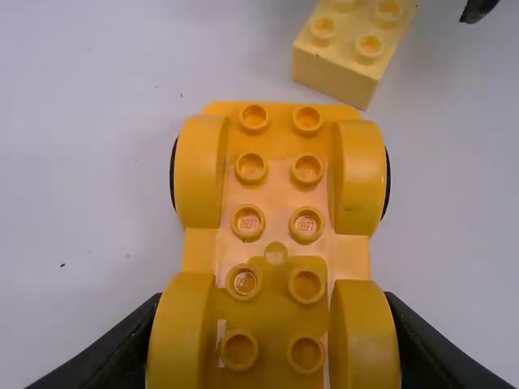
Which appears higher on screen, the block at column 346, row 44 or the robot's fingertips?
the block at column 346, row 44
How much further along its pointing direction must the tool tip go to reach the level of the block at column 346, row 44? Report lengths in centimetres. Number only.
5.0
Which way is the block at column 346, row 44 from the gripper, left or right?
right
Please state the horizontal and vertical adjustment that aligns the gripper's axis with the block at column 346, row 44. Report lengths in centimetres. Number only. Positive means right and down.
2.7, -7.2
